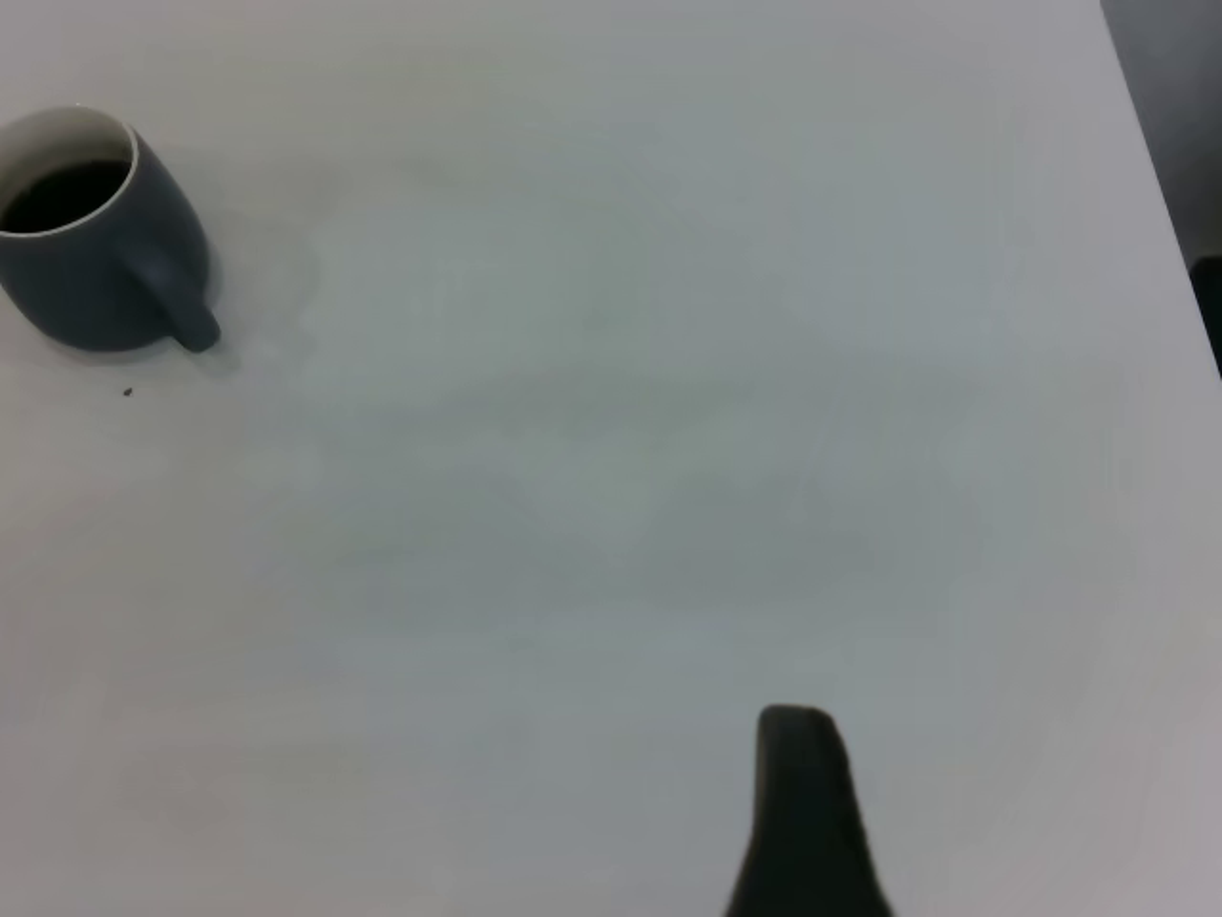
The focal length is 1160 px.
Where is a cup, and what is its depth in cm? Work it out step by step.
Location: (104, 247)
Edges: (109, 117), (109, 350)
Span in pixels = 350 - 117 = 233 px
True span: about 10.6 cm
Depth = focal length * true span / span in pixels = 1160 * 10.6 / 233 = 52.8 cm
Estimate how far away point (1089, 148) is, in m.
0.63
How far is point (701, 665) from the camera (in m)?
0.49
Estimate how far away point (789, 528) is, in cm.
52.0
